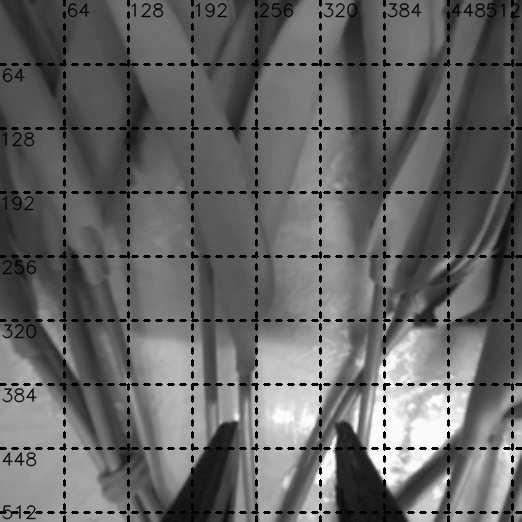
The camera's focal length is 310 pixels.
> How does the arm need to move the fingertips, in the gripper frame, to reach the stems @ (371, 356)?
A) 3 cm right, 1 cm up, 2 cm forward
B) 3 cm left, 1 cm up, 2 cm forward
A
